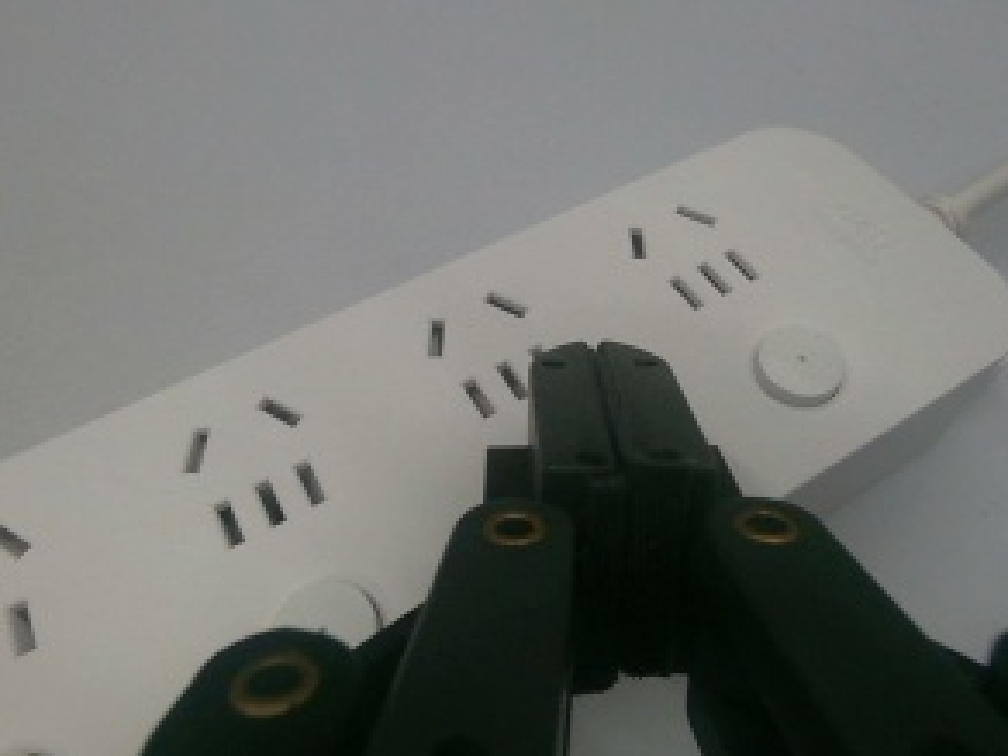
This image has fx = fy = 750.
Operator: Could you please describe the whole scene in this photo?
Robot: A white power strip with several groups of slots and round buttons lies on a plain, pale surface. A dark gripper with brass-coloured rings at its joints reaches over it from the bottom of the photo, with its fingers closed together. The lighting is rather dim.
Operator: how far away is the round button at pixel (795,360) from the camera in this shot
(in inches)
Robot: 4.8 inches
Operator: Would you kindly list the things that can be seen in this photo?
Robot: A white power strip with its cord, a dark gripper and a plain, pale surface are in view.
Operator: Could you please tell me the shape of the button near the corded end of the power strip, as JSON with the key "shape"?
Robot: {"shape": "round"}
